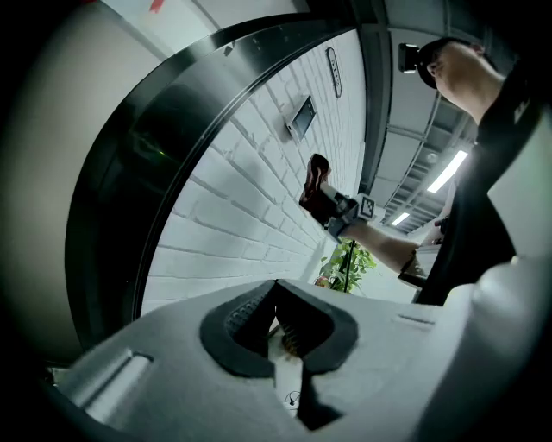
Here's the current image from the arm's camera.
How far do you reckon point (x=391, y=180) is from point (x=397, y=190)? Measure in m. 0.315 m
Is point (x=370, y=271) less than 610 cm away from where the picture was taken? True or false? True
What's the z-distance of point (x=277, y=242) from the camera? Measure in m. 0.502 m
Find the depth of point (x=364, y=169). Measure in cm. 280.8 cm
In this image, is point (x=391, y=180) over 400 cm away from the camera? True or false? False
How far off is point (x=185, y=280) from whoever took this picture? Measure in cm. 22.9 cm
